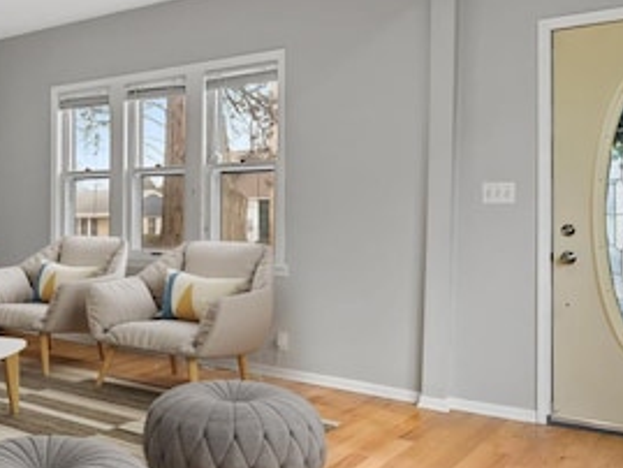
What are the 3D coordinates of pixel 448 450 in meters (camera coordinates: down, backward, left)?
(0.99, -3.63, -0.59)

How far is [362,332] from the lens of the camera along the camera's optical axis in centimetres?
463

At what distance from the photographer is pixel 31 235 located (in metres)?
6.02

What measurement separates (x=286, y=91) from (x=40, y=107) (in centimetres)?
240

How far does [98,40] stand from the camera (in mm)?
5652

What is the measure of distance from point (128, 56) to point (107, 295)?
207 cm

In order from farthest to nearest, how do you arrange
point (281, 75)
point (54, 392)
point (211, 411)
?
point (281, 75) > point (54, 392) > point (211, 411)

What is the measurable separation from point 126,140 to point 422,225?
2.40 m

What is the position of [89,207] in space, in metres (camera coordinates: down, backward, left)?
(-0.22, -5.87, 1.82)

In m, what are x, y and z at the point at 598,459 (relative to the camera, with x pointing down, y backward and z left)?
(0.99, -3.66, -1.22)

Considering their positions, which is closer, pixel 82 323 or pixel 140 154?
pixel 82 323

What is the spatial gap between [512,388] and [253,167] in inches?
81.1

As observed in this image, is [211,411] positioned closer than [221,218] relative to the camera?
Yes

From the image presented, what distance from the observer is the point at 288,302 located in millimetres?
4859

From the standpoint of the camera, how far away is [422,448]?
364 cm

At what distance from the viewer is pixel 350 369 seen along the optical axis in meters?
4.67

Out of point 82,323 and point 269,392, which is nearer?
point 269,392

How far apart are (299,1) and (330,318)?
2.02 m

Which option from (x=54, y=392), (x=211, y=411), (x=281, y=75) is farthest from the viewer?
(x=281, y=75)

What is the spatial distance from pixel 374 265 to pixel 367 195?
1.37 ft

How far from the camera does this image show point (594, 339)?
4097mm

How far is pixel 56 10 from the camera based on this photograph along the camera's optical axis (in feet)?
17.7

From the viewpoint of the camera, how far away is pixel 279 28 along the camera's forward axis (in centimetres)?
488
